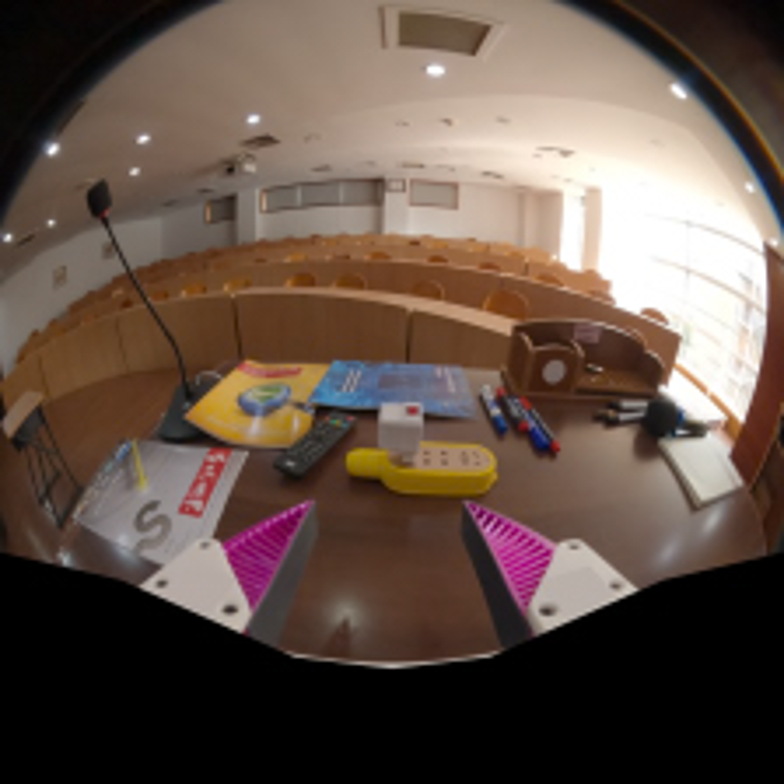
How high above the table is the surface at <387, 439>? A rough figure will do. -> Its height is 71 mm.
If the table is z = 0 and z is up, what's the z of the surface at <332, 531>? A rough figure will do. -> It's 0 mm up.
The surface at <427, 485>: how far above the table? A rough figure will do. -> It's 16 mm up.
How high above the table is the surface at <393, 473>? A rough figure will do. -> It's 28 mm up.
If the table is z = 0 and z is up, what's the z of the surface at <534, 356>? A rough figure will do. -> Its height is 87 mm.
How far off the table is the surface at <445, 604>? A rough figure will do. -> It's 0 mm up.
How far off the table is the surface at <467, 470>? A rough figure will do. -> It's 33 mm up.
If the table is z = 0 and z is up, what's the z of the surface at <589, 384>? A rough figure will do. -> It's 35 mm up.
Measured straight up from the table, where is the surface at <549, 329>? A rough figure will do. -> Its height is 118 mm.
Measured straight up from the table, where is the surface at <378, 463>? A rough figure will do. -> Its height is 28 mm.
